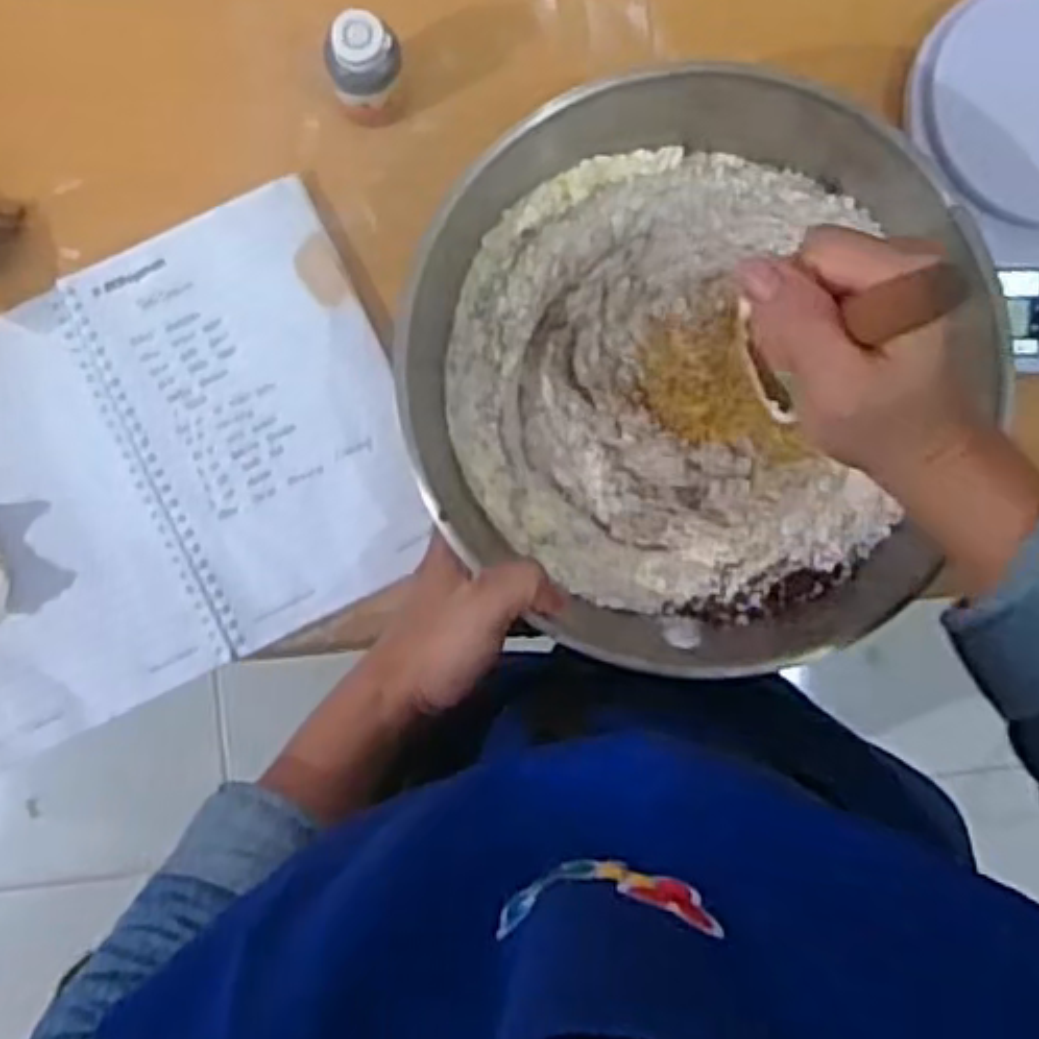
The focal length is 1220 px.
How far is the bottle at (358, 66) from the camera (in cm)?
59.8
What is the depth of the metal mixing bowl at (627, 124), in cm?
56.7
